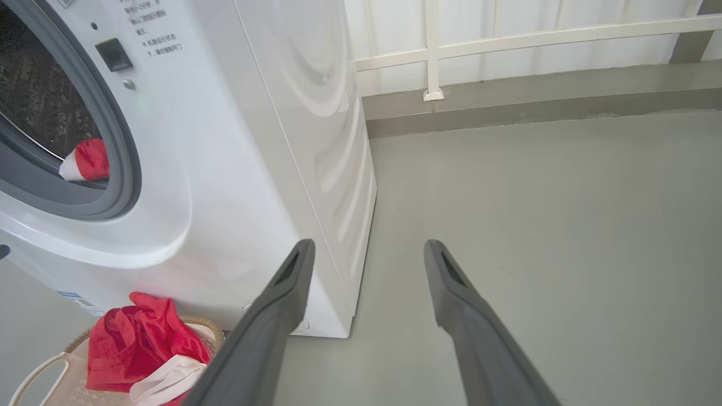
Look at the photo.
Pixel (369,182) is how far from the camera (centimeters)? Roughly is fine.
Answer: approx. 63 cm
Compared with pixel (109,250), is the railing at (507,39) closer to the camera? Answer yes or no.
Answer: no
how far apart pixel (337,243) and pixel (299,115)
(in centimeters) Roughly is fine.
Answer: approx. 19 cm
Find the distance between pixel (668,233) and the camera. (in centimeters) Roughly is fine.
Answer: approx. 46 cm
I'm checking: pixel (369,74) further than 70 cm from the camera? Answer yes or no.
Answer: yes
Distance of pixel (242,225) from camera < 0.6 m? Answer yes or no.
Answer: yes
